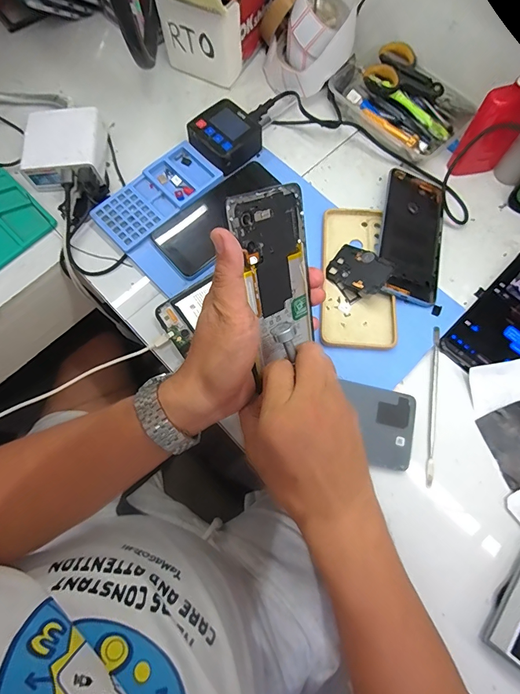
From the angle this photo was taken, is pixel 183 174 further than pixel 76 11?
No

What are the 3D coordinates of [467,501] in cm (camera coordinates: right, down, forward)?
(19.6, 14.6, 35.8)

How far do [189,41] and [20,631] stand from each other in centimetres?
62.3

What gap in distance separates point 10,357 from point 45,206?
0.198m

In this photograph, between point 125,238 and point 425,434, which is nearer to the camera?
point 425,434

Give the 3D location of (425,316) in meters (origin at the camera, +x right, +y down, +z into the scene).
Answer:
(0.179, -0.033, 0.407)

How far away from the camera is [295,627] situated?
446mm

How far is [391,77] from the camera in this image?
1.556 feet

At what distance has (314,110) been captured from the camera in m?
0.517

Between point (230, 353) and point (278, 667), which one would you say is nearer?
point (230, 353)

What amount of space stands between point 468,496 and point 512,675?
0.138 m

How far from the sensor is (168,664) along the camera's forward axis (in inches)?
11.06

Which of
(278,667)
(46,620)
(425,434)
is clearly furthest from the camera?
(278,667)

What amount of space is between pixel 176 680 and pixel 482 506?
0.298m

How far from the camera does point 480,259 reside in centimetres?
44.1

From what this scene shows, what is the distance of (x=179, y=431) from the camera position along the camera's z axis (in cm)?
29.8

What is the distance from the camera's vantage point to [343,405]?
0.920 feet

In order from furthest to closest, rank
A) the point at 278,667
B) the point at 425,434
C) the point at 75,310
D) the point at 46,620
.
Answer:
the point at 75,310, the point at 278,667, the point at 425,434, the point at 46,620

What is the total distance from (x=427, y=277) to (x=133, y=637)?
1.408 feet

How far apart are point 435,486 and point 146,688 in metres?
0.287

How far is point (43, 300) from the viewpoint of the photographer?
1.511ft

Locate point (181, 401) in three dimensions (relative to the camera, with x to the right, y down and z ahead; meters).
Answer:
(-0.059, 0.041, 0.285)

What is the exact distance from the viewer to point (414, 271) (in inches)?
16.24
